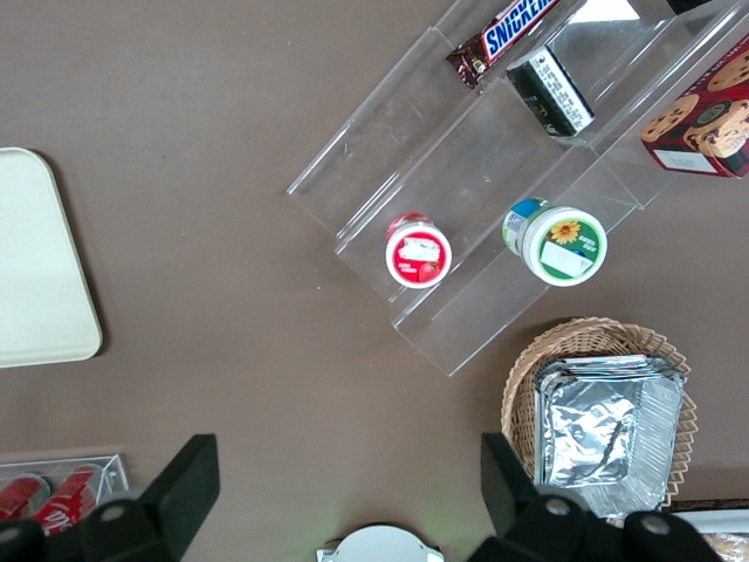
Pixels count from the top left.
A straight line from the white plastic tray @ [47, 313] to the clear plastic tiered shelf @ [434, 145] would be 52.6 cm long.
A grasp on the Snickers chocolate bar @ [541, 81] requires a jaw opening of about 4.1 cm.
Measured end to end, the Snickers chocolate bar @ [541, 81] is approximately 7.7 cm.
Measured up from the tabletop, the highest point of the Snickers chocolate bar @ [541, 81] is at 14.4 cm.
